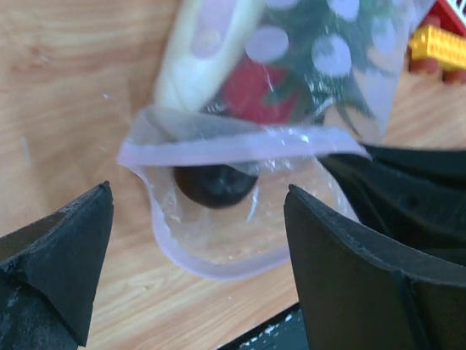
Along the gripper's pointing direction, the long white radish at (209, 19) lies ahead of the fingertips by 14.6 centimeters.
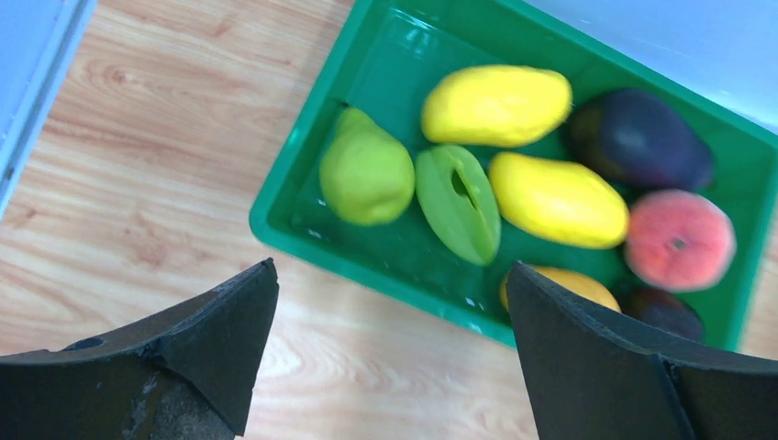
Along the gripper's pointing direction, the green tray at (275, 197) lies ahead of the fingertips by 9.7 centimeters.
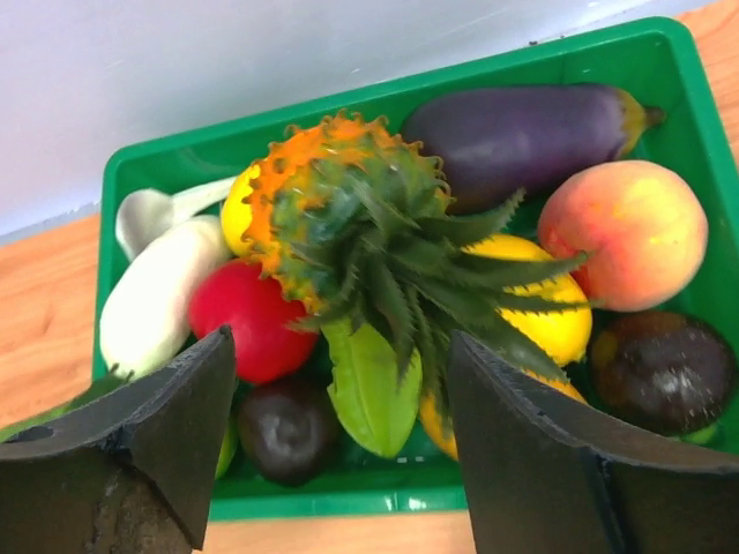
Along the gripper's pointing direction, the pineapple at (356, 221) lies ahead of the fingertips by 6.6 centimeters.
